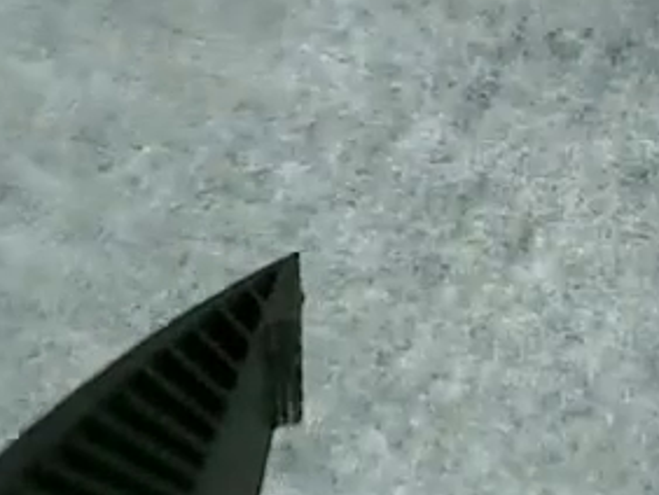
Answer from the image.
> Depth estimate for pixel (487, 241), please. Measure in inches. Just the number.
8.0
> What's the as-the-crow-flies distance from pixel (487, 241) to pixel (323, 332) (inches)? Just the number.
1.4
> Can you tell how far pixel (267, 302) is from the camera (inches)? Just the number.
4.7
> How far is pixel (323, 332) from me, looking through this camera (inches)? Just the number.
8.2
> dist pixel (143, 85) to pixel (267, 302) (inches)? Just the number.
3.7
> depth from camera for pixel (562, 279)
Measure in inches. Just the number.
8.0
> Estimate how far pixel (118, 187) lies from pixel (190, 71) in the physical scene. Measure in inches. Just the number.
1.1
